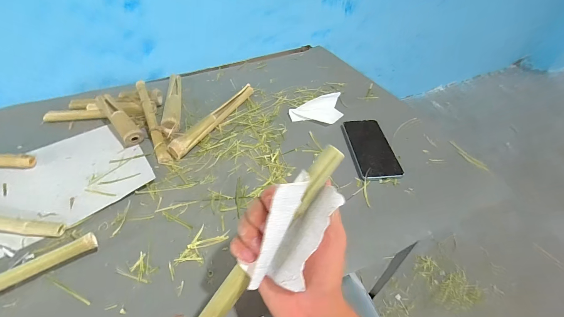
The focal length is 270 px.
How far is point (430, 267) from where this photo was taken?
1.225 metres

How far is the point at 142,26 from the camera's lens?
105.8 centimetres

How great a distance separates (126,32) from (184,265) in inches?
40.94

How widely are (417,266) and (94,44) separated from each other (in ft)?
5.391

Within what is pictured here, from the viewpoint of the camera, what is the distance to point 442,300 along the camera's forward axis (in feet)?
3.747

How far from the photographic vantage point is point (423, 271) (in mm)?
1212

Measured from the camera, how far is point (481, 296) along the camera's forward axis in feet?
3.815

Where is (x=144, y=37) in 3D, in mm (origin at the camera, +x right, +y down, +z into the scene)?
(-559, -493, 1080)

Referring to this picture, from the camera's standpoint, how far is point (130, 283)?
1.130 feet

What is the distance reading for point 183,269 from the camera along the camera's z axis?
0.355 meters

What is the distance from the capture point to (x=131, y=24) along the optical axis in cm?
103.1

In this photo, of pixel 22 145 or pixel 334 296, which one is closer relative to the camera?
pixel 334 296

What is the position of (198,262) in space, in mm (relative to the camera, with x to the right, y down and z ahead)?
(-113, 141, 362)

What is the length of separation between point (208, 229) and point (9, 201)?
34.7cm

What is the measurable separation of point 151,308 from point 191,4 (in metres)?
1.159

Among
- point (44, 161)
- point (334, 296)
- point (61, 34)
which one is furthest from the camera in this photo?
point (61, 34)

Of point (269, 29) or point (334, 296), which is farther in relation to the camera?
point (269, 29)

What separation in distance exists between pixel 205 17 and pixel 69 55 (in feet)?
1.783

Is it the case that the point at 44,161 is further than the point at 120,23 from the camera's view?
No

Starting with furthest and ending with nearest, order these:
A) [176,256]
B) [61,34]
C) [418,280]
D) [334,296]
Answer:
[418,280]
[61,34]
[176,256]
[334,296]

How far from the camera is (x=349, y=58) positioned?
1.567 m

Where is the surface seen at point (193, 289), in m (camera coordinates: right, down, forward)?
(-0.112, 0.164, 0.335)

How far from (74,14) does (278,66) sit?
77.7 cm
